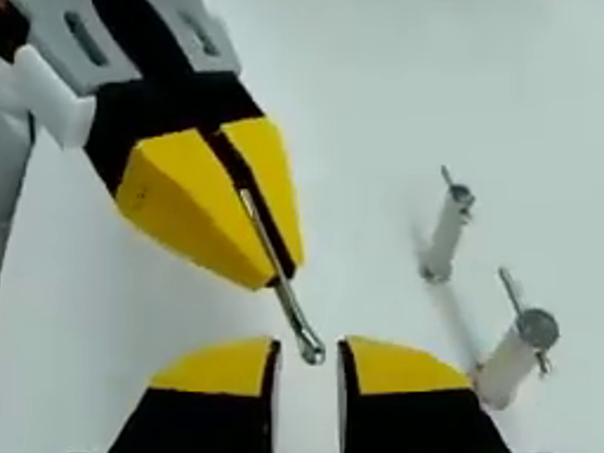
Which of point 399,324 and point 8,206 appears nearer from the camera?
point 399,324

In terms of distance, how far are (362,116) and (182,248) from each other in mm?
254

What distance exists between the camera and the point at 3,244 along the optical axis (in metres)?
0.305

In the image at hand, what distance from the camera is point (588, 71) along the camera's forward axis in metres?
0.409

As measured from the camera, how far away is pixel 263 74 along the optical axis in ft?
1.287

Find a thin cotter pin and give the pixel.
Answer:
(298, 324)

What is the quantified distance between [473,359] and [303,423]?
0.089 metres

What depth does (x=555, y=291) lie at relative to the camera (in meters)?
0.261

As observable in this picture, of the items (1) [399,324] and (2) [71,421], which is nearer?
(2) [71,421]

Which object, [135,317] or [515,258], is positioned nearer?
[135,317]

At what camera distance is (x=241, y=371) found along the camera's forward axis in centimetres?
9.6

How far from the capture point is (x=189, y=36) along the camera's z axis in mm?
159

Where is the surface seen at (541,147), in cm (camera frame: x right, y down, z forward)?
(17.9, -5.2, 34.0)

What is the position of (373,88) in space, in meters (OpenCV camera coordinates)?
(0.058, -0.108, 0.383)

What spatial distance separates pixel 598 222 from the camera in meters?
0.291

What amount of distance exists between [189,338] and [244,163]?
0.136 m

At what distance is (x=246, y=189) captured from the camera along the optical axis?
0.449ft

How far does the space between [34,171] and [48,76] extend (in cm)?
22.8
